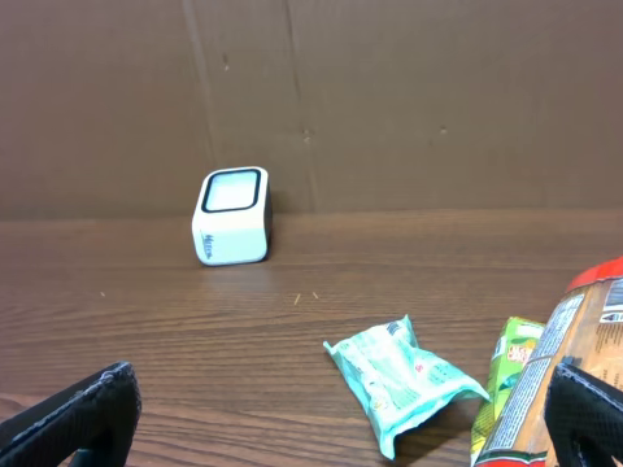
Give me the side offset to the teal packet at (399, 380), measured from the fingertips. Answer in cm. Answer in a sentence.
The left-right offset of the teal packet at (399, 380) with respect to the end effector is 4.0 centimeters right.

Along the approach axis only, how far from the fingertips to the teal packet at (399, 380)? Answer in cm. Answer in a sentence.
Along the tool axis, the teal packet at (399, 380) sits beyond the tool tip by 15.2 centimeters.

How far apart are the jaw tips and the green packet at (519, 376)? Answer in cm. Answer in a sentence.
The gap between the jaw tips and the green packet at (519, 376) is about 19.8 centimeters.

how far forward must the claw go to be level with the white scanner
Answer in cm. Answer in a sentence.
Moving straight along its axis, the tool tip reaches the level of the white scanner after 39.6 centimeters.

Say whether the long orange-red bag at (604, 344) is less than 10 centimeters from the pincer tips. Write 1 for yes and 0 for no.
0

